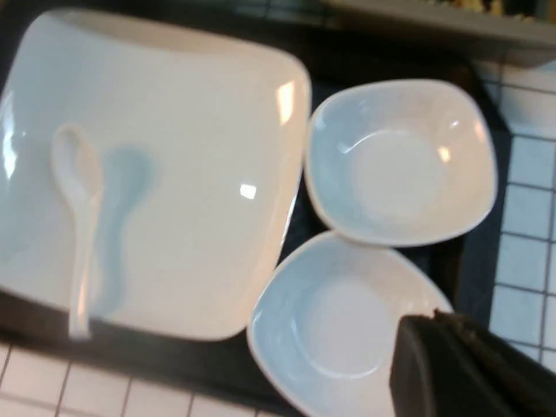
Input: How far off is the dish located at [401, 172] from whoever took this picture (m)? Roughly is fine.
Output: approx. 0.41 meters
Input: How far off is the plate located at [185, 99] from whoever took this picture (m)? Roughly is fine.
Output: approx. 0.43 meters
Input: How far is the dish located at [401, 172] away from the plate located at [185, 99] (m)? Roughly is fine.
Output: approx. 0.18 meters
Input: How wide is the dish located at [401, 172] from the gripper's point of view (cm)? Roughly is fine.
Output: approx. 13 centimeters
